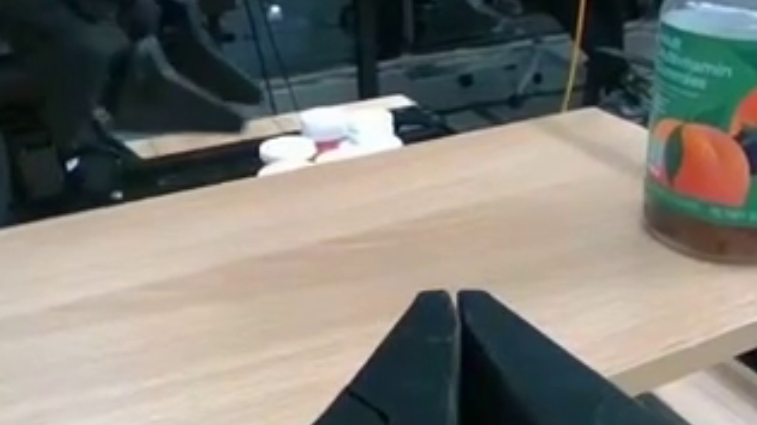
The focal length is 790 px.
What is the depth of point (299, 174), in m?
0.381
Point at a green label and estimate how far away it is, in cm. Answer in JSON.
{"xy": [753, 85], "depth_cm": 25.9}
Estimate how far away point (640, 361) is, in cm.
23.8
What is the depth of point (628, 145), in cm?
40.1
